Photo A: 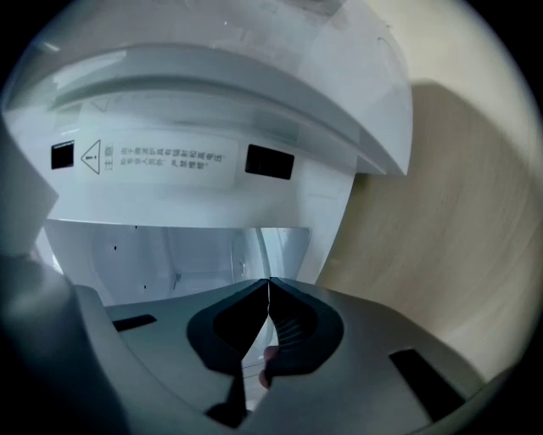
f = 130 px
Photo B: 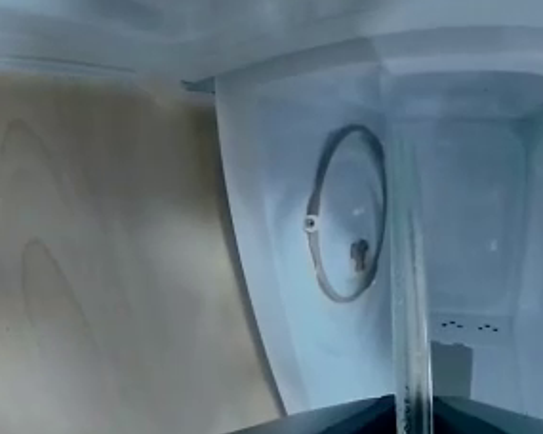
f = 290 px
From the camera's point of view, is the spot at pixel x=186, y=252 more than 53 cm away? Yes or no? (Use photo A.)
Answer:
no
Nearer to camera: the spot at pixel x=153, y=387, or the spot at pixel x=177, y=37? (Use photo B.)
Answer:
the spot at pixel x=177, y=37
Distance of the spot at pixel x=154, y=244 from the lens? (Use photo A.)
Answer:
about 22 cm
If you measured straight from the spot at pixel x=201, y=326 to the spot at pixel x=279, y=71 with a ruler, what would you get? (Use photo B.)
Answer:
about 16 cm
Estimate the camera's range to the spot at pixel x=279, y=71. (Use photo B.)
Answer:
about 14 cm
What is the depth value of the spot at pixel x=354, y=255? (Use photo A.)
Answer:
about 10 cm
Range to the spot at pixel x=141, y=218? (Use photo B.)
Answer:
about 16 cm
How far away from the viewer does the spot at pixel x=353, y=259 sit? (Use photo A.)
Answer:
about 10 cm
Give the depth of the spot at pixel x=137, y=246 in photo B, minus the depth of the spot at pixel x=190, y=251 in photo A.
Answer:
-14 cm
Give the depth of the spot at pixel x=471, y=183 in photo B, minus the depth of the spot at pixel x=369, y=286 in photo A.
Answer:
21 cm
